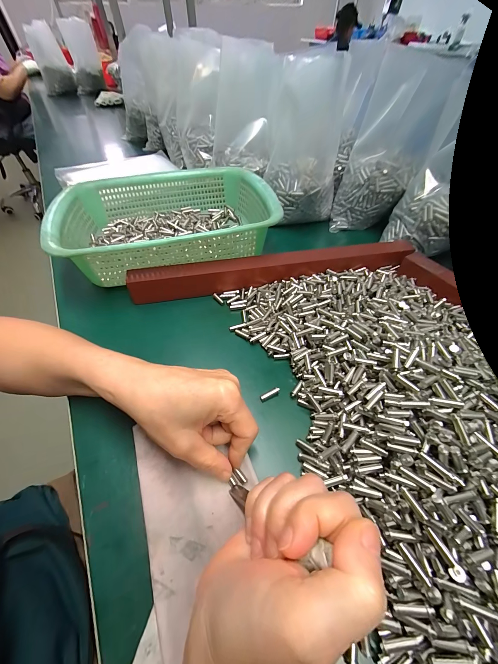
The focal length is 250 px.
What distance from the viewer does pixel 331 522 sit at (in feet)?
0.371

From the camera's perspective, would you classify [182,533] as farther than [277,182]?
No

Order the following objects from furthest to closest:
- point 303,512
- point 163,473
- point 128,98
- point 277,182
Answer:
point 128,98, point 277,182, point 163,473, point 303,512

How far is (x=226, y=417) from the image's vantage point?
0.582 feet

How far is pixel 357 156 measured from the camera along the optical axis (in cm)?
41.2

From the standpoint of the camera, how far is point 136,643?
0.481 feet

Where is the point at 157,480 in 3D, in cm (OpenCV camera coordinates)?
(-7.4, 12.0, 20.0)

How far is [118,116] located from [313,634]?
5.034 feet

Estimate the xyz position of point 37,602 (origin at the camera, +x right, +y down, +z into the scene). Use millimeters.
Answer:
(-192, 246, 226)

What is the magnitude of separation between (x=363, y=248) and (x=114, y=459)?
0.390 metres

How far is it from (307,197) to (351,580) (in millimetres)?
449

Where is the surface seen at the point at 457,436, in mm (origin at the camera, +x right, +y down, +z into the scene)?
(146, 73, 174)

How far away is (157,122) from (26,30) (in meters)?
0.967

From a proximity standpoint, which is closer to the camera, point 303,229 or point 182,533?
point 182,533

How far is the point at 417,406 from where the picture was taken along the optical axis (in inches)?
7.39

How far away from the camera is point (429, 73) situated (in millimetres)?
291

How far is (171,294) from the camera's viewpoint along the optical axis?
12.98 inches

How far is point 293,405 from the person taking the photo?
248 mm

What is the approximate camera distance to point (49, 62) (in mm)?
1105

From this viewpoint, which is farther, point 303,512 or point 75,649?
point 75,649

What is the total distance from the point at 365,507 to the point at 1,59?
8.875 ft

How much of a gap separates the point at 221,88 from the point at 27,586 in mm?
729

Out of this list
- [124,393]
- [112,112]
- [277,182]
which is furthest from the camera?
[112,112]
